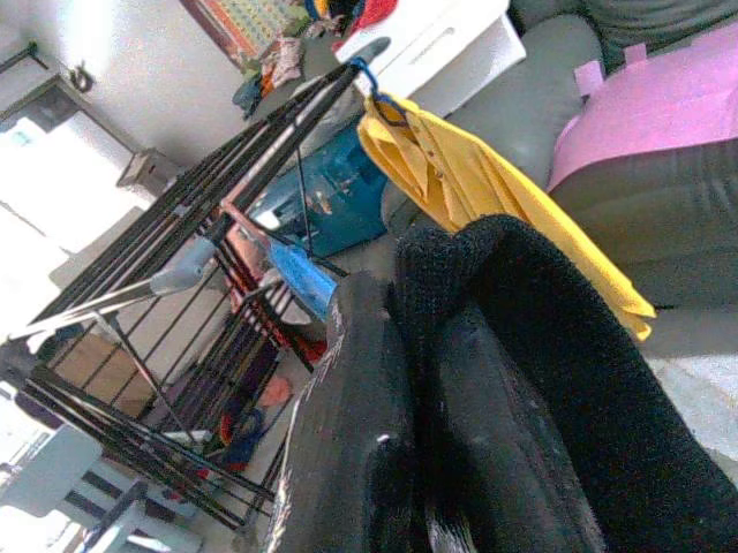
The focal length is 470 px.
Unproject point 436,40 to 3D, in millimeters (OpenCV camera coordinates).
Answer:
(141, -514, 1017)

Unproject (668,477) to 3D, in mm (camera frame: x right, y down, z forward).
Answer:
(57, 39, 90)

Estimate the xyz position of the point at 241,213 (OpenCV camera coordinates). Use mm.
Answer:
(-138, -67, 498)

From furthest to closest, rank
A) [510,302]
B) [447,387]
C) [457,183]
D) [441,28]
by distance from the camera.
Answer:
[441,28]
[457,183]
[510,302]
[447,387]

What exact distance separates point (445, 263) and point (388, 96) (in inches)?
28.32

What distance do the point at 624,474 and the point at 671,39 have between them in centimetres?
119.3

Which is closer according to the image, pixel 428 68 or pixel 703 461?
pixel 703 461

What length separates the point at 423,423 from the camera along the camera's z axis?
0.067 m

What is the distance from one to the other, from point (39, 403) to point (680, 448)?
3.678 ft

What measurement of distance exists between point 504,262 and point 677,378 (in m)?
1.002

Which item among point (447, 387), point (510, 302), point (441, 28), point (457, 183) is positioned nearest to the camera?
point (447, 387)

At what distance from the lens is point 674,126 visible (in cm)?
72.3

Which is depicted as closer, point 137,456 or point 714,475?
point 714,475

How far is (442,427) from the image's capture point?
0.061 meters

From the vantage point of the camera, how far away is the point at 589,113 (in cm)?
91.8

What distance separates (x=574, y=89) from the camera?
100.0 centimetres

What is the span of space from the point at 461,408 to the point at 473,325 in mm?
15

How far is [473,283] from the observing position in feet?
0.267

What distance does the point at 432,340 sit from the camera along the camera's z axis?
0.232 feet

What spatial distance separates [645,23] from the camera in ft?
3.310

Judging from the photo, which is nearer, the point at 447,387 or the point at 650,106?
the point at 447,387

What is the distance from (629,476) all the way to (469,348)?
52mm

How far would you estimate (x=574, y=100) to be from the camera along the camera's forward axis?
0.987 metres
